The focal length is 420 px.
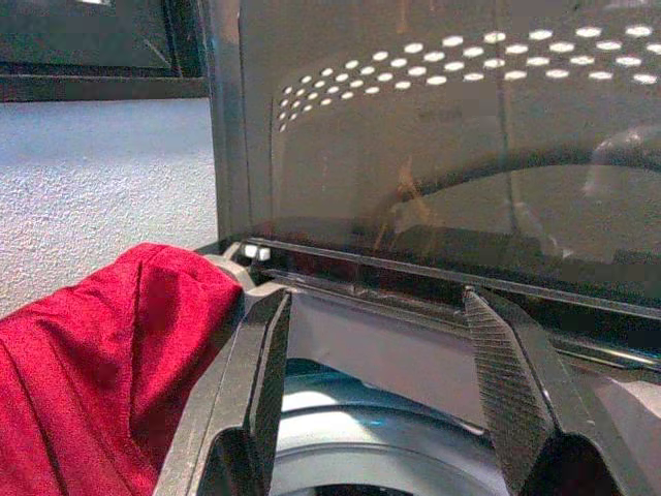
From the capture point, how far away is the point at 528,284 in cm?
23.1

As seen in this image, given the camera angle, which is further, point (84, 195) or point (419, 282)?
point (84, 195)

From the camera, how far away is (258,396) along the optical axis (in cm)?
7.4

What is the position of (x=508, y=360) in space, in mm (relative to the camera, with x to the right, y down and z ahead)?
(36, 23, 84)

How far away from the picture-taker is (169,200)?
532 mm

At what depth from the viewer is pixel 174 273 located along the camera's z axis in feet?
1.07

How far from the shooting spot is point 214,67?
0.34m

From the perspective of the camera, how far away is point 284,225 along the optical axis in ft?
1.12

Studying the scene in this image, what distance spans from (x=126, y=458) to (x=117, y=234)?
28.6cm

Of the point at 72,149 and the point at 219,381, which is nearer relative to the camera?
the point at 219,381

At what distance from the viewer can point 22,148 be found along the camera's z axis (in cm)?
39.8

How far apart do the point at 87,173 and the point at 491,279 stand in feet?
1.39

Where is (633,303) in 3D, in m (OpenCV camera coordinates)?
(0.148, 0.029, 0.204)

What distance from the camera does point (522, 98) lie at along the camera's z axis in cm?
22.0

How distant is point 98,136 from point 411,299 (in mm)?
382

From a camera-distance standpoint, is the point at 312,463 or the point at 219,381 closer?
the point at 219,381

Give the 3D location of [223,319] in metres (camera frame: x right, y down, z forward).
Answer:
(-0.083, 0.059, 0.324)

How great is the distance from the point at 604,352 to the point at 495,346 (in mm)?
152

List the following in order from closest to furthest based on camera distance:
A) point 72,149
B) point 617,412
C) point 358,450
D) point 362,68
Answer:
point 617,412
point 362,68
point 358,450
point 72,149

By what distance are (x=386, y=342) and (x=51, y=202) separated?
372 mm

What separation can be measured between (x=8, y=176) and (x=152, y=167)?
0.477ft

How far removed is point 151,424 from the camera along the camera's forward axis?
29.3 cm

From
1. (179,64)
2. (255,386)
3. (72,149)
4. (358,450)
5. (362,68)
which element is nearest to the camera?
(255,386)
